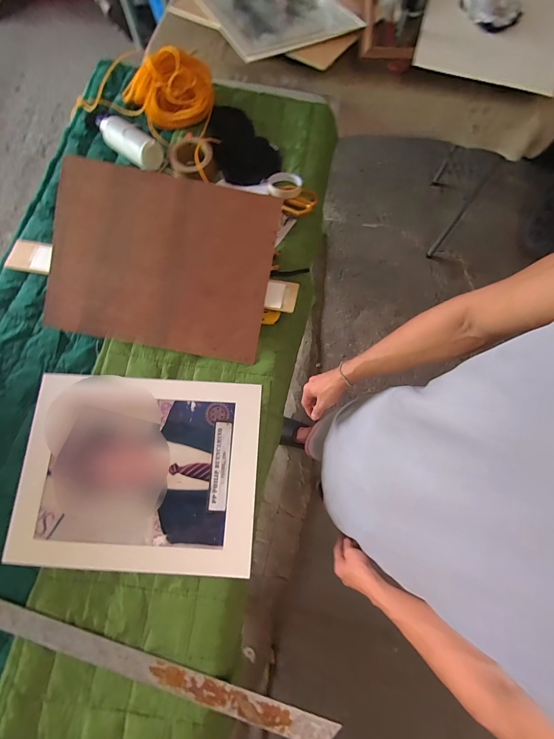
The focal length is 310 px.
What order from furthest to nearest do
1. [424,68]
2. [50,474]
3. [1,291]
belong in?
[424,68] > [1,291] > [50,474]

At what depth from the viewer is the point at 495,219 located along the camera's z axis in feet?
5.241

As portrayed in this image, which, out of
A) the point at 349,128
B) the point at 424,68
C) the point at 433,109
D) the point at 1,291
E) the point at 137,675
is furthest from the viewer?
the point at 349,128

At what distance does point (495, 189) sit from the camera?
5.219 feet

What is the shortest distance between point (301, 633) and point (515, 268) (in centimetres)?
195.2

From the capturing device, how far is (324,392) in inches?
21.94

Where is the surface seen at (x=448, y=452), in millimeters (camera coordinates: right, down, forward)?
(152, 74, 272)

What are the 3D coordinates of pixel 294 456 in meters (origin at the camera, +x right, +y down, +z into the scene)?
(0.074, 0.369, 1.311)

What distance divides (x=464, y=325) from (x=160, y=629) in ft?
2.230

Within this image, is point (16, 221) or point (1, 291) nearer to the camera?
point (1, 291)

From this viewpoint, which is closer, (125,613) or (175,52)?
(125,613)

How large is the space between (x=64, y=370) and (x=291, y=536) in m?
1.010

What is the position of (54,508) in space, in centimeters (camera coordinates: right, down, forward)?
(-42.2, 26.4, 58.4)

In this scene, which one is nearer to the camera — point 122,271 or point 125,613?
point 125,613

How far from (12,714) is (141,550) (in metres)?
0.298

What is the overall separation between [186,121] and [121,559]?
1.049 metres

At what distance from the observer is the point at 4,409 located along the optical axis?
65.8 centimetres

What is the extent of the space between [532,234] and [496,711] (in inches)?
78.84

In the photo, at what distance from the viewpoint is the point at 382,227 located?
167.7 centimetres

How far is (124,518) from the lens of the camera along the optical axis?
58.0cm

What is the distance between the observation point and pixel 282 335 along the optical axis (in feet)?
2.324

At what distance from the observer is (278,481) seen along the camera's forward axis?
1.276 meters

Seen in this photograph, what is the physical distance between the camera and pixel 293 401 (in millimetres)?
1364
